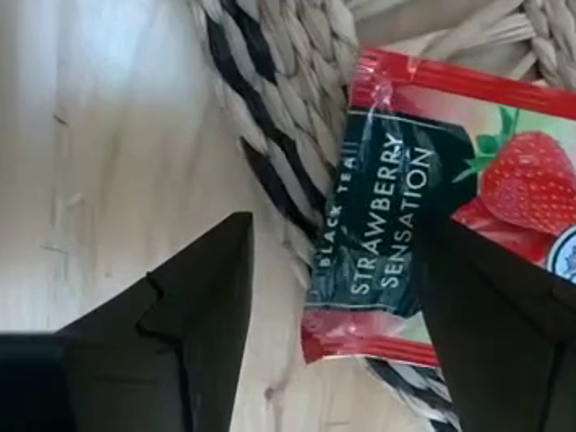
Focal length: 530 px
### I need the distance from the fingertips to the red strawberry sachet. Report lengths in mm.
~46 millimetres

